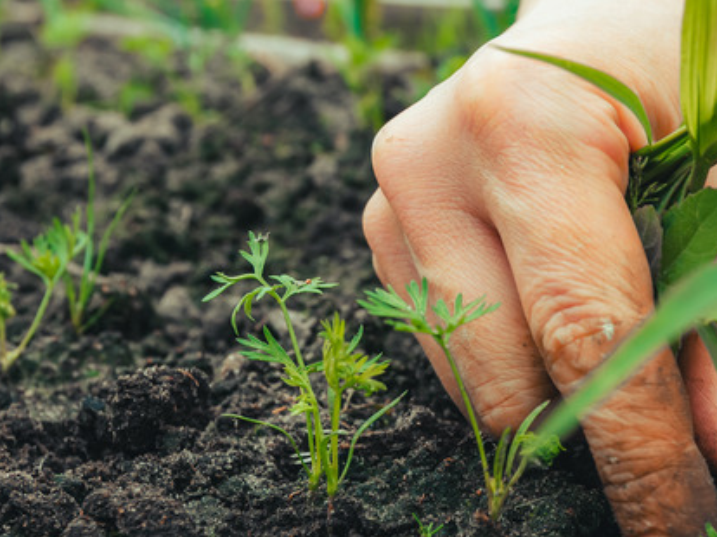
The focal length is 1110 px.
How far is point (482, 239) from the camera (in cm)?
24.3
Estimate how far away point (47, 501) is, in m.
0.239
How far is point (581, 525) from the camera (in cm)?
23.5
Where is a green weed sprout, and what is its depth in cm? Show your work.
Position in the image: (300, 371)
Endpoints: (251, 232), (345, 475)
Size in the image = √((345 − 251)² + (475 − 232)²) = 261 px
Actual size ≈ 5.4 cm
Depth = focal length × actual size ÷ size in the image = 1110 × 5.4 ÷ 261 = 23.0 cm
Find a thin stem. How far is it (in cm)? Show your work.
Position in the image: (466, 409)
Endpoints: (439, 333), (490, 504)
Size in the image = √((490 − 439)² + (504 − 333)²) = 178 px
Actual size ≈ 3.6 cm
Depth = focal length × actual size ÷ size in the image = 1110 × 3.6 ÷ 178 = 22.4 cm
